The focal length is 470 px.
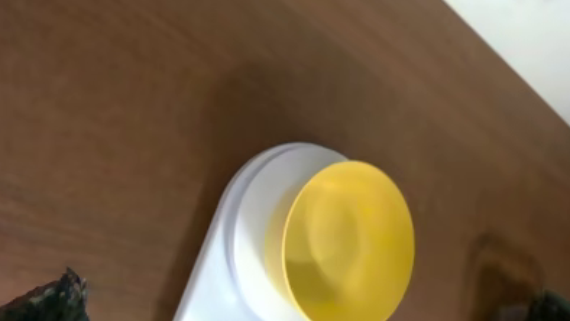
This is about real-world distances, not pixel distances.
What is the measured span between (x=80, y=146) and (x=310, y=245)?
177 mm

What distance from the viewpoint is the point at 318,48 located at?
438 millimetres

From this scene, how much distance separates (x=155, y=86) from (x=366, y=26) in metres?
0.23

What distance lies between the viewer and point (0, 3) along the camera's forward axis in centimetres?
30.0

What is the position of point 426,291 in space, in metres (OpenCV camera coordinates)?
(0.148, 0.136, 0.486)

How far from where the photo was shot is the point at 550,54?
0.57 m

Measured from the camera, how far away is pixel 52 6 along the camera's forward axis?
1.038 ft

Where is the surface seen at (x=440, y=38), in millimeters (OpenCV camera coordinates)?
(184, -145, 541)

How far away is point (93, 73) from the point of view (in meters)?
0.33

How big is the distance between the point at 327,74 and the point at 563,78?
1.222ft

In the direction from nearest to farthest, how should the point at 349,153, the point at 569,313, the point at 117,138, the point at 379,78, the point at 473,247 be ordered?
the point at 569,313, the point at 117,138, the point at 349,153, the point at 379,78, the point at 473,247

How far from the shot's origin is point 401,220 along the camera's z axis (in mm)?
359

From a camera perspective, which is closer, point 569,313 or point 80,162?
point 569,313

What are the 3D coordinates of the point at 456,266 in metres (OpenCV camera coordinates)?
(0.192, 0.119, 0.517)

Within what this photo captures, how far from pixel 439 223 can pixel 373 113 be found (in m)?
0.15

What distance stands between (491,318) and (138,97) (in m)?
0.46

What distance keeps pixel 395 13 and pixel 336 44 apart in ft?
0.33

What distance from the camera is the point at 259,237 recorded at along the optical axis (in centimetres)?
34.0

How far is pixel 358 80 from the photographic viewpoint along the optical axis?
461 mm

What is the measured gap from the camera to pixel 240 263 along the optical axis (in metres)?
0.33

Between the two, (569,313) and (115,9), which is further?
(115,9)

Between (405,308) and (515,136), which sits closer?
(405,308)

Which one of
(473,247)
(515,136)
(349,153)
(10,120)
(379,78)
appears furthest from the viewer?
(515,136)
